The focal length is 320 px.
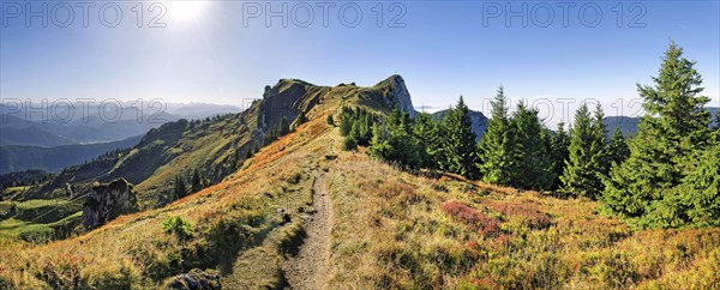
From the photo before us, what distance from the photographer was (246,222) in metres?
14.7

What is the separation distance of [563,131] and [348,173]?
38.0 meters

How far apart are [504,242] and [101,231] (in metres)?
24.2

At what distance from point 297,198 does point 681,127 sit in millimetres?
21216

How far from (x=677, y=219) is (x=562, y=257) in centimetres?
551

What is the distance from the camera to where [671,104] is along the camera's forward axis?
625 inches

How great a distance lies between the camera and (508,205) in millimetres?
20844

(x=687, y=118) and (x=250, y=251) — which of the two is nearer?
(x=250, y=251)

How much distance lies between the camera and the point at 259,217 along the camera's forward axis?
15.7 meters

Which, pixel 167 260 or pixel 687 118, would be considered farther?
pixel 687 118

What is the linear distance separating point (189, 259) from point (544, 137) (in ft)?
162

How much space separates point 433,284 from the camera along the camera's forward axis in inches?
398

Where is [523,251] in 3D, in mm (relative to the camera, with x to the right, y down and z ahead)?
(6282, 4073, 12398)

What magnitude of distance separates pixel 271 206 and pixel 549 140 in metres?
45.0

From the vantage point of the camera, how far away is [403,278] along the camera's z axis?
1015 centimetres

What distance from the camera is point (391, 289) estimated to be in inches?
380

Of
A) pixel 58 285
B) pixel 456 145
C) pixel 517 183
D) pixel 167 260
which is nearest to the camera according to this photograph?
pixel 58 285

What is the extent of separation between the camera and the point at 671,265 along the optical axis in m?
9.71

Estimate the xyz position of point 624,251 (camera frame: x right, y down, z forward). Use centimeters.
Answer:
(921, 370, 1126)

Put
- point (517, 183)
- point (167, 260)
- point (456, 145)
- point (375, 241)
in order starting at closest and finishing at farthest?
point (167, 260) → point (375, 241) → point (517, 183) → point (456, 145)

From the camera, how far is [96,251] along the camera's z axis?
380 inches

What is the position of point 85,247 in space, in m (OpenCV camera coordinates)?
(-8.89, 3.33, 10.48)

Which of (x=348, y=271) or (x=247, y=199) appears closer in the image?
(x=348, y=271)
